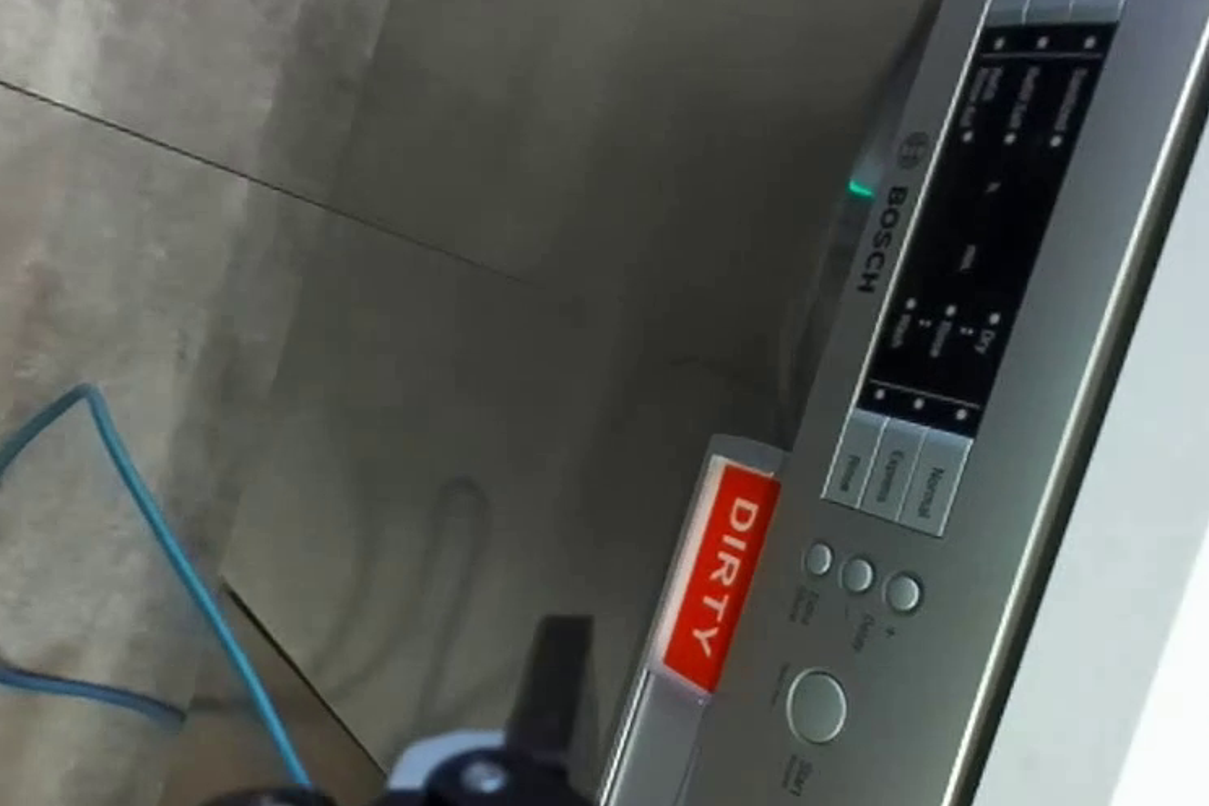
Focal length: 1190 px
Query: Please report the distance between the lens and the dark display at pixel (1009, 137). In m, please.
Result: 0.346 meters
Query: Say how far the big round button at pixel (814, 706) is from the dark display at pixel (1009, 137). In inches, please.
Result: 6.9 inches
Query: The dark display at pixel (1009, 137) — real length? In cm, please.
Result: 12.1 centimeters
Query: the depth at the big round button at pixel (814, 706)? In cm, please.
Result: 35.6 centimeters
